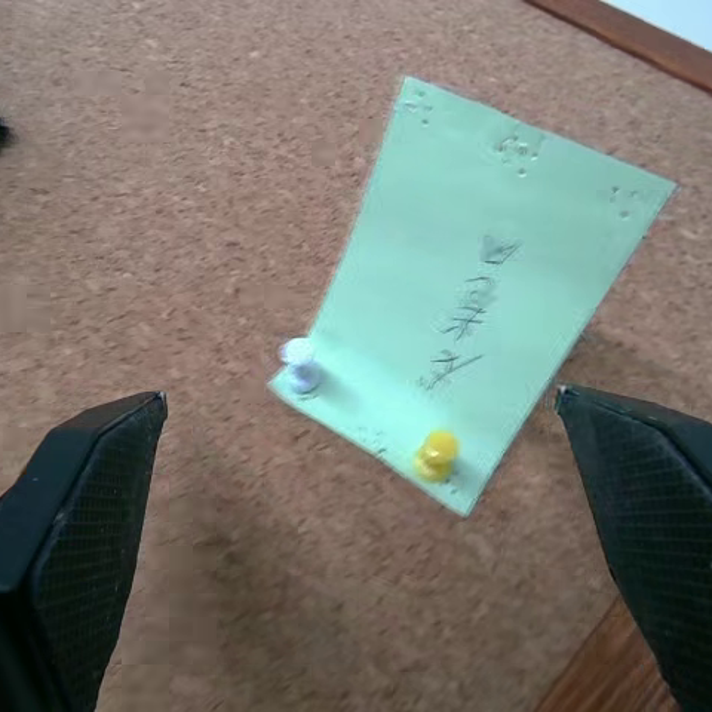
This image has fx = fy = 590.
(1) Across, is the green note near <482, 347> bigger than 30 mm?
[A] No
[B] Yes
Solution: [B] Yes
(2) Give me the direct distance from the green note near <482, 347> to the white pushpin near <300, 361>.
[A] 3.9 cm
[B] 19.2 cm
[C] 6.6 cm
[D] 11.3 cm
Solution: [A] 3.9 cm
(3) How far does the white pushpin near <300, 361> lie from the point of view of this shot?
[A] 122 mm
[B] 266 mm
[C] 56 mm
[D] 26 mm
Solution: [A] 122 mm
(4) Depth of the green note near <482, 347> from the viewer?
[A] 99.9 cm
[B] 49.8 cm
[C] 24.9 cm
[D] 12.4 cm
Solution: [D] 12.4 cm
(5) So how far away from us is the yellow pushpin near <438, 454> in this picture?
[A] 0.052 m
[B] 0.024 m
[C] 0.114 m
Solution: [C] 0.114 m
